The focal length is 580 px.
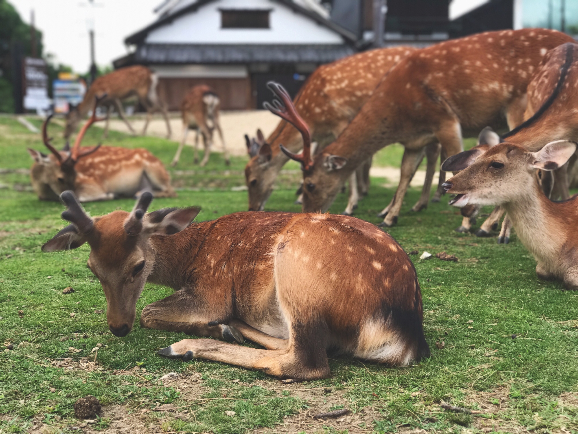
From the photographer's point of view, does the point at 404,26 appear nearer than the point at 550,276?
No

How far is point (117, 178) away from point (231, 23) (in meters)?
21.1

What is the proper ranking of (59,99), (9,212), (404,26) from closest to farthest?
(9,212) → (404,26) → (59,99)

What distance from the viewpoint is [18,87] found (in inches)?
1038

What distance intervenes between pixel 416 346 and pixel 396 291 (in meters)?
0.29

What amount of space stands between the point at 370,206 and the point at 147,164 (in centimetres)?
363

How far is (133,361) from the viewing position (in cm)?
296

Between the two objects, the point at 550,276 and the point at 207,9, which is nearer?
the point at 550,276

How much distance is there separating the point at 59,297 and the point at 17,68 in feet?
84.4

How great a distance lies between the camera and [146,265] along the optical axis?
10.9 ft

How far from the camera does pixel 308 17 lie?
1094 inches

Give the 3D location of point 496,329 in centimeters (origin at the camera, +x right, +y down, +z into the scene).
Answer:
(117, 64, 329)

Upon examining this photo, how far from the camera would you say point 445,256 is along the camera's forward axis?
4844 mm

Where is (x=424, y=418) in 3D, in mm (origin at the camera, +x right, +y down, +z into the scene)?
(556, 824, 2375)

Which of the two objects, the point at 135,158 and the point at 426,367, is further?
the point at 135,158

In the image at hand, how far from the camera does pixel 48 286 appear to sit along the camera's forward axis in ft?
13.5

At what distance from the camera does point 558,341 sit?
10.1 feet

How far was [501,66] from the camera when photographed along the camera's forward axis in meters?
6.01

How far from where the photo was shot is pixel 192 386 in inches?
106

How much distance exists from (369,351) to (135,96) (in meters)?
17.1

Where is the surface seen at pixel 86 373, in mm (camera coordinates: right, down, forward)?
(-969, 750, 2777)

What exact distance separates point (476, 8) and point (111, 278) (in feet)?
96.0

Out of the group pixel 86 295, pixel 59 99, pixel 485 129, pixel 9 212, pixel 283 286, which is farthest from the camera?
pixel 59 99
